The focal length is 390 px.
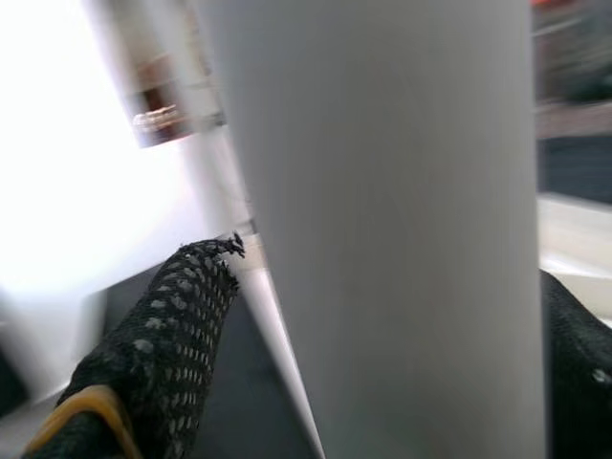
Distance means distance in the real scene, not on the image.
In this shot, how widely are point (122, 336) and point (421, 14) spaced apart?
0.061 m

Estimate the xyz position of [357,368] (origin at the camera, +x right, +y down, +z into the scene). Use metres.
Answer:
(0.007, 0.021, 0.058)

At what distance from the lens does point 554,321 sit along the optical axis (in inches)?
2.50

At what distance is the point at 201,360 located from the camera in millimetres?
69

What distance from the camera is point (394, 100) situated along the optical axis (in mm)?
45

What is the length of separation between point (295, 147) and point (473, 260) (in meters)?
0.028

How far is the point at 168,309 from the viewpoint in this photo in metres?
0.066

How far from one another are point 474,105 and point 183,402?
0.061 m

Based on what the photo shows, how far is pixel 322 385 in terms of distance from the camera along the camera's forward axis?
2.43 inches

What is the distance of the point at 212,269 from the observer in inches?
3.21

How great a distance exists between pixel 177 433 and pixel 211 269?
0.031 meters

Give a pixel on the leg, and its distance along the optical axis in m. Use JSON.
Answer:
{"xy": [382, 229], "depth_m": 0.050}

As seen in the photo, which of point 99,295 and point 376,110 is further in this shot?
point 99,295

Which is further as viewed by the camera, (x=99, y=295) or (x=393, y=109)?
(x=99, y=295)

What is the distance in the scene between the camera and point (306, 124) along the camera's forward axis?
0.047m

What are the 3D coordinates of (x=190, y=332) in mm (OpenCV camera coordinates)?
(-20, 19, 67)

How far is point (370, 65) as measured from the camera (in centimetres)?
4.4
